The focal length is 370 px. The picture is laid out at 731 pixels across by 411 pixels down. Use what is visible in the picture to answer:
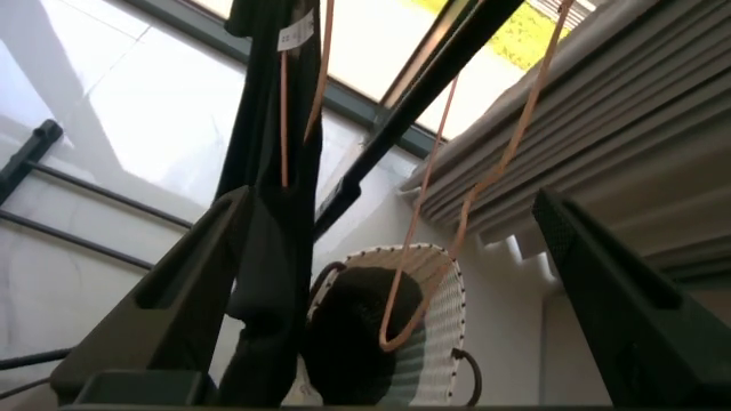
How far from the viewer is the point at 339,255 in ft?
3.88

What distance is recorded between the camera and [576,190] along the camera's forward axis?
3.111ft
